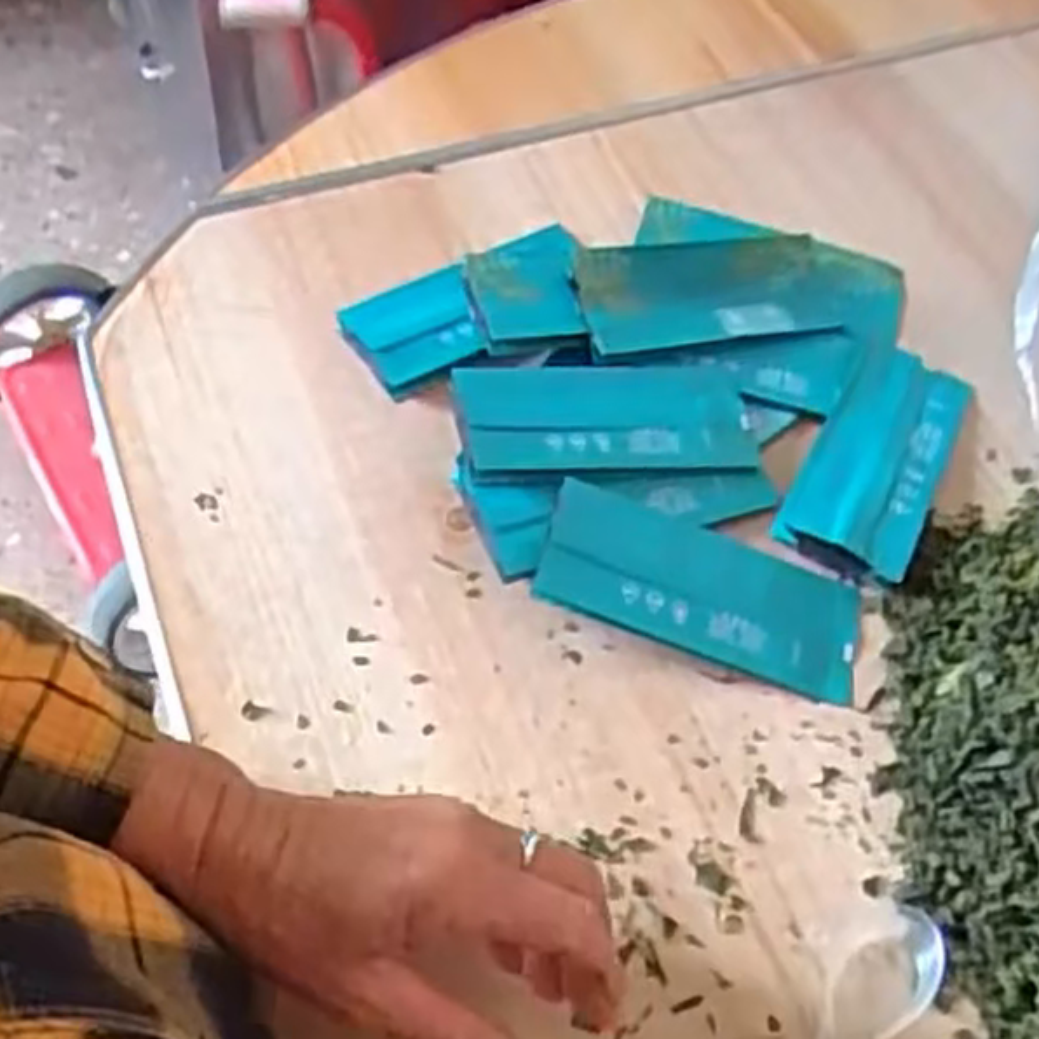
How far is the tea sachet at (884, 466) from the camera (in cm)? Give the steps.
Endpoints: (928, 368), (830, 566)
Actual size ≈ 9.9 cm
Size in the image = √((928 - 830)² + (566 - 368)²) = 221 px
Focal length ≈ 1250 px
Distance from the camera = focal length × actual size / size in the image = 1250 × 9.9 / 221 = 56.0 cm
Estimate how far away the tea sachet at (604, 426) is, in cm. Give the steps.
Endpoints: (455, 422), (746, 416)
Actual size ≈ 12.8 cm
Size in the image = √((746 - 455)² + (422 - 416)²) = 291 px
Distance from the camera = focal length × actual size / size in the image = 1250 × 12.8 / 291 = 55.0 cm
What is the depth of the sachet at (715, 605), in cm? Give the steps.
Endpoints: (547, 534), (856, 650)
Actual size ≈ 13.6 cm
Size in the image = √((856 - 547)² + (650 - 534)²) = 330 px
Distance from the camera = focal length × actual size / size in the image = 1250 × 13.6 / 330 = 51.5 cm
